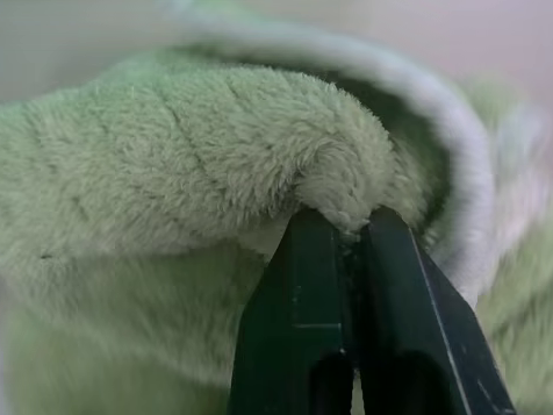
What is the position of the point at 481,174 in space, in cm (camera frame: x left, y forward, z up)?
(-3.8, 8.2, 0.6)

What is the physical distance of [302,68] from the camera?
9.2cm

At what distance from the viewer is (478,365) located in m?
0.06

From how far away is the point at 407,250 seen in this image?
7.3 centimetres

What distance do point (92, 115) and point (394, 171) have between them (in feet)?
0.19

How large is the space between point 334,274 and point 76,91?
6.5 centimetres

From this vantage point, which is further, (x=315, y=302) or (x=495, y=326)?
(x=495, y=326)

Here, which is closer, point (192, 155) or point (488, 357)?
point (488, 357)

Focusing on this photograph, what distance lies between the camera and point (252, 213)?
0.09 meters

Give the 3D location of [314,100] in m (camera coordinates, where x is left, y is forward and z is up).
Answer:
(-0.007, 0.082, 0.019)

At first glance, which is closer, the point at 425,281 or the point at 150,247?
the point at 425,281

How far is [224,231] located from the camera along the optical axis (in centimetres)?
8.9

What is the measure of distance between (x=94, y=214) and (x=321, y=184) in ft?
0.14

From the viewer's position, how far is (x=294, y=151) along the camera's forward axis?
8.2cm

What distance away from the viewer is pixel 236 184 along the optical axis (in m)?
0.09

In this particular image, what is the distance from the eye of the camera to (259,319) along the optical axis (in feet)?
0.21

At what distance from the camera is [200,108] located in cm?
8.5

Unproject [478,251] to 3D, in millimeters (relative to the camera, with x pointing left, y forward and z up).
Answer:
(-37, 83, -8)

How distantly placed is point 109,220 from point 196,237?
1.6 cm

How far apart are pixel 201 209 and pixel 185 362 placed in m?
0.03

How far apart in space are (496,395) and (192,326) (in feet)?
0.20
